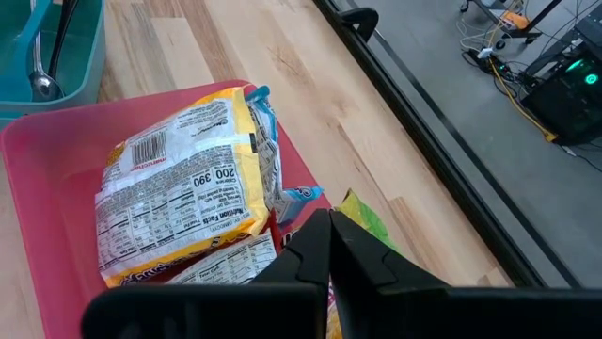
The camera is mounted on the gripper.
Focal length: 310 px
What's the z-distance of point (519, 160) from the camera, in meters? 2.05
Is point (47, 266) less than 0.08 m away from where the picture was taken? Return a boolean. false
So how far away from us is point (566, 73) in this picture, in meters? 2.20
